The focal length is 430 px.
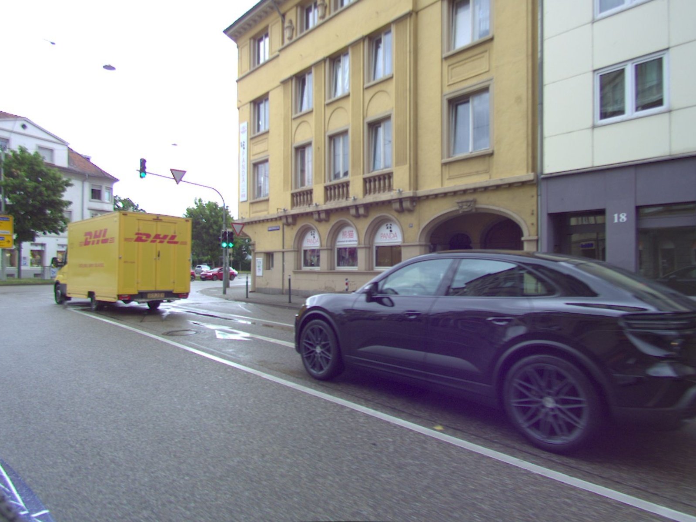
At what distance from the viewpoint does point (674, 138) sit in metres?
9.46

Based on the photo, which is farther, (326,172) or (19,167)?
(19,167)

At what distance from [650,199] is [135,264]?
12.9 meters

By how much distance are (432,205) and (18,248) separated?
147 feet

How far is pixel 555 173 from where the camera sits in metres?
11.3

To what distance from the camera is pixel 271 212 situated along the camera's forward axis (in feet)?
69.0

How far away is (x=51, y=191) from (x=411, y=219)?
33.5m

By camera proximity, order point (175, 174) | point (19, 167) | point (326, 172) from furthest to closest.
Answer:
point (19, 167)
point (175, 174)
point (326, 172)

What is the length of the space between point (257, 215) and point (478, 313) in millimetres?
19265

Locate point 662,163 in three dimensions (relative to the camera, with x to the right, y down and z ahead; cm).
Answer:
(695, -210, 956)

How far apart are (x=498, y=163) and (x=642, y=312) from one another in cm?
1002

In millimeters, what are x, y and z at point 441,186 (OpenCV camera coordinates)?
(2959, -2281, 13702)

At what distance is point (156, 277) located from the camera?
483 inches

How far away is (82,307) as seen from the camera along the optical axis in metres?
14.4

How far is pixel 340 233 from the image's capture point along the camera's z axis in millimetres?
18015

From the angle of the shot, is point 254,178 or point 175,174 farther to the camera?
point 254,178

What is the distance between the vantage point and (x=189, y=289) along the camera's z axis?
13.0 metres

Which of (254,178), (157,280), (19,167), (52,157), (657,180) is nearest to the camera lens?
(657,180)

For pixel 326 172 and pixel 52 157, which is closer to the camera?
pixel 326 172

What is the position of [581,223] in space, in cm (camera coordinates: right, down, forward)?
(622, -96, 1156)

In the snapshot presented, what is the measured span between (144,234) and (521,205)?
10456mm

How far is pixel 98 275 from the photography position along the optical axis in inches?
504

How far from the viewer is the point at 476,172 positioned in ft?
42.6
